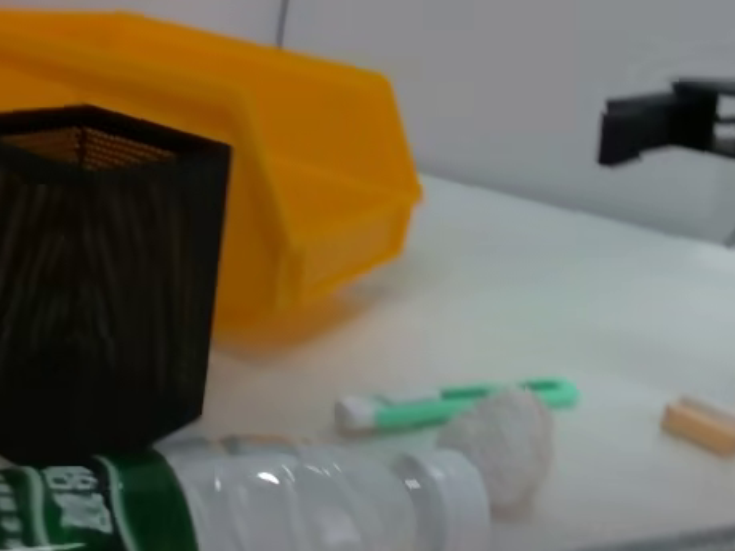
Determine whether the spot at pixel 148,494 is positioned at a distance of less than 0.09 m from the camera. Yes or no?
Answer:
no
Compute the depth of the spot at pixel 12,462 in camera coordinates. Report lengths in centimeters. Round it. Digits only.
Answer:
33
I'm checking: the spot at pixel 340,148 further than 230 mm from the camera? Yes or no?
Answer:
yes
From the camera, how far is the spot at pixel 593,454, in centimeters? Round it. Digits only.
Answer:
40
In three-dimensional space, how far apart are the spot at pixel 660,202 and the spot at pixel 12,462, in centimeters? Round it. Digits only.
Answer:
61
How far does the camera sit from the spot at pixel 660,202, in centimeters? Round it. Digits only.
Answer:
81
